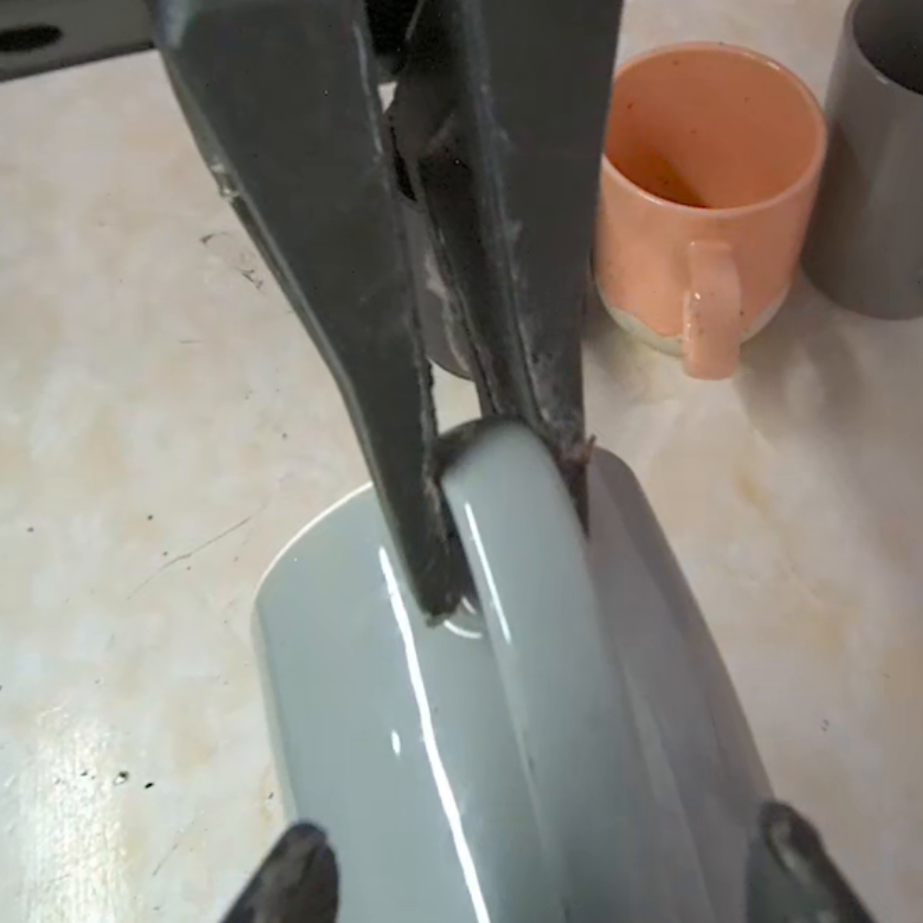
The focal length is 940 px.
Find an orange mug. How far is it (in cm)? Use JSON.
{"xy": [716, 117], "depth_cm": 39.0}
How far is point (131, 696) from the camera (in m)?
0.335
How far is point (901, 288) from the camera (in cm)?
39.0
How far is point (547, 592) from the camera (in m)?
0.112
